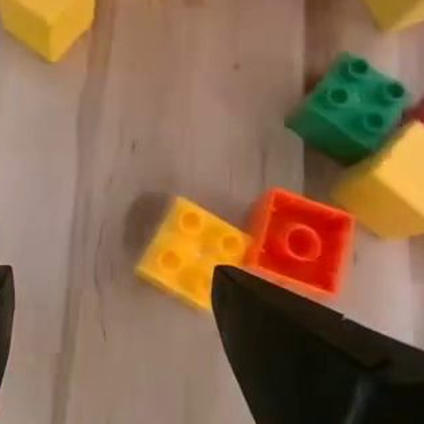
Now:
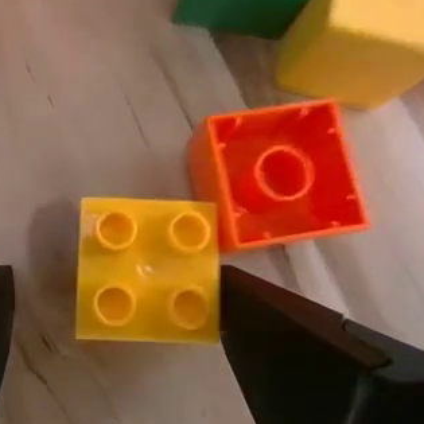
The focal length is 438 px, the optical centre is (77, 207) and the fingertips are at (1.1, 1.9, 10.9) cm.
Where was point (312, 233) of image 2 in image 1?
[299, 281]
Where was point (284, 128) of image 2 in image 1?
[316, 219]
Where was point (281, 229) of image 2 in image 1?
[284, 271]
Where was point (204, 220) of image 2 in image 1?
[242, 243]
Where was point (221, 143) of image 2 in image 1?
[274, 208]
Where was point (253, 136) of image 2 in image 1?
[295, 214]
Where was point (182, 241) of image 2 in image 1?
[224, 247]
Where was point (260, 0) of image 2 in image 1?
[343, 139]
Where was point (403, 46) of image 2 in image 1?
[411, 208]
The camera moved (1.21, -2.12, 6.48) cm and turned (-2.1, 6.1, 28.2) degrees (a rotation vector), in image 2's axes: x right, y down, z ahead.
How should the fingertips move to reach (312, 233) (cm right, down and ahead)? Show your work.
In image 1: (299, 281)
Lens distortion: small
Without the rotation = (299, 281) rotated by (2.1, -6.1, -28.2) degrees = (249, 165)
Disparity in y = 165 - 233 = -68 px
Pixels from centre = 165 - 207 = -42 px
Depth = (focal length * move down - pixels from centre * move ahead) / disparity = (438 * (-2.12) - (-42) * 6.48) / (-68) = (-928.56 - (-272.16)) / (-68) = -656.4 / (-68) = 9.7 cm
Right of the camera = (x - centre x) * depth / focal length = (312 - 77) * 9.7 / 438 = 5.2 cm
Down from the camera = (y - centre y) * depth / focal length = (233 - 207) * 9.7 / 438 = 0.6 cm
From the fingertips = (right, down, depth) - fingertips = (5.2, 0.6, 9.7) - (1.1, 1.9, 10.9) = (4.1, -1.3, -1.2) cm
Would closing now pinch that exact spot? maybe
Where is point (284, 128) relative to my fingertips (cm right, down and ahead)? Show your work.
In image 1: (316, 219)
Lens distortion: small
Without the rotation = (316, 219) rotated by (2.1, -6.1, -28.2) degrees = (236, 105)
Disparity in x = 236 - 284 = -48 px
Pixels from centre = 236 - 77 = 159 px
Depth = (focal length * move right - pixels from centre * move ahead) / disparity = (438 * 1.21 - 159 * 6.48) / (-48) = (529.98 - 1030.32) / (-48) = -500.34 / (-48) = 10.4 cm
Right of the camera = (x - centre x) * depth / focal length = (284 - 77) * 10.4 / 438 = 4.9 cm
Down from the camera = (y - centre y) * depth / focal length = (128 - 207) * 10.4 / 438 = -1.9 cm
From the fingertips = (right, down, depth) - fingertips = (4.9, -1.9, 10.4) - (1.1, 1.9, 10.9) = (3.8, -3.8, -0.5) cm
Would closing now pinch that exact spot? no
